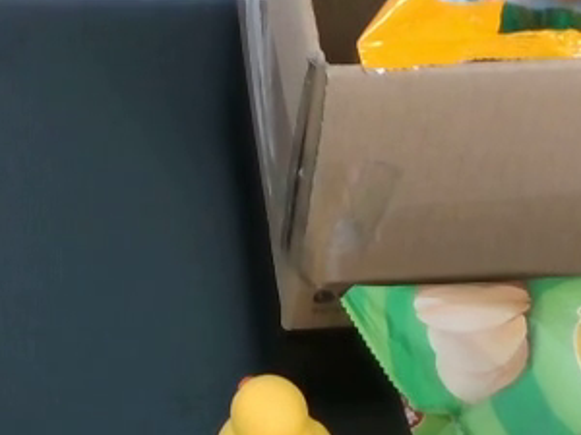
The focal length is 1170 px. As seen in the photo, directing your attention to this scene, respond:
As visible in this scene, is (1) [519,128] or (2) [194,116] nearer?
(1) [519,128]

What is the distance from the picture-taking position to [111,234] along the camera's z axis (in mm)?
527

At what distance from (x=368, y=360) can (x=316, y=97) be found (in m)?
0.143

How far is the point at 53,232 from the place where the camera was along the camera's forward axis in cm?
52.5

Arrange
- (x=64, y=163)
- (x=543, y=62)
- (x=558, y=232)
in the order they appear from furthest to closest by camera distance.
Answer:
(x=64, y=163), (x=558, y=232), (x=543, y=62)

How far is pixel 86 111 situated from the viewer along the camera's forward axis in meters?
0.580

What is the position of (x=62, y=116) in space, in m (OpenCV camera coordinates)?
(-0.111, -0.049, 0.576)

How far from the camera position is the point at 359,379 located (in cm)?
48.5

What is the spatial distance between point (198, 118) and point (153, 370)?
0.154 meters

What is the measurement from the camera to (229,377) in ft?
1.574

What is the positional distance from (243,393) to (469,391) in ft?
0.291

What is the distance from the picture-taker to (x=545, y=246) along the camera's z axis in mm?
465

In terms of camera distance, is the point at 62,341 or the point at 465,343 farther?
the point at 62,341

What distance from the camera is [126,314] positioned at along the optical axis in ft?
1.632

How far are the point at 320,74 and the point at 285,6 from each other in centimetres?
6.3

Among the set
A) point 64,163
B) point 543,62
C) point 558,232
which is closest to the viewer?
point 543,62

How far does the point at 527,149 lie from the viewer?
16.58 inches

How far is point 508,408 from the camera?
38.8 cm

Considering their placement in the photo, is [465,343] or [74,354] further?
[74,354]

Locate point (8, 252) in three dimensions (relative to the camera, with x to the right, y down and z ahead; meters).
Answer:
(-0.125, 0.015, 0.515)

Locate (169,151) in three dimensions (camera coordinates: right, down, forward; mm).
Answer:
(-58, -32, 566)

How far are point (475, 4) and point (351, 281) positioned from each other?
0.411 ft

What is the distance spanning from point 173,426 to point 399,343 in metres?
0.110
